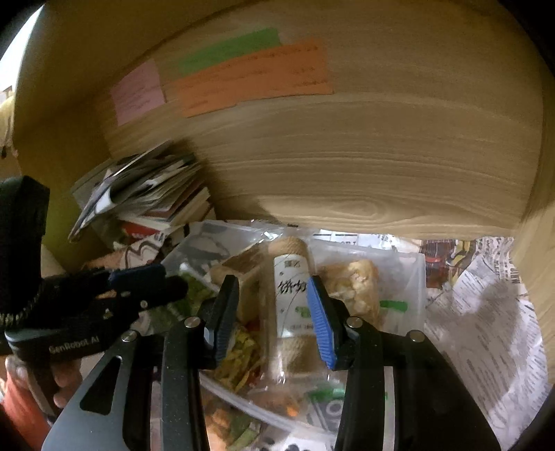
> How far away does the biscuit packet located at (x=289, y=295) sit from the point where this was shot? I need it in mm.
137 millimeters
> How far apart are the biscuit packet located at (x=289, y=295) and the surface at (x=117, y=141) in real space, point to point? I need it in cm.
45.1 centimeters
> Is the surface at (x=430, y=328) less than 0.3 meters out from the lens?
yes
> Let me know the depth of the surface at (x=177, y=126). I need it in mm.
278 millimeters
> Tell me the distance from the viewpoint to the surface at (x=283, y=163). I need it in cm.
26.8 centimeters
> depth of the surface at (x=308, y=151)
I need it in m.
0.247 meters
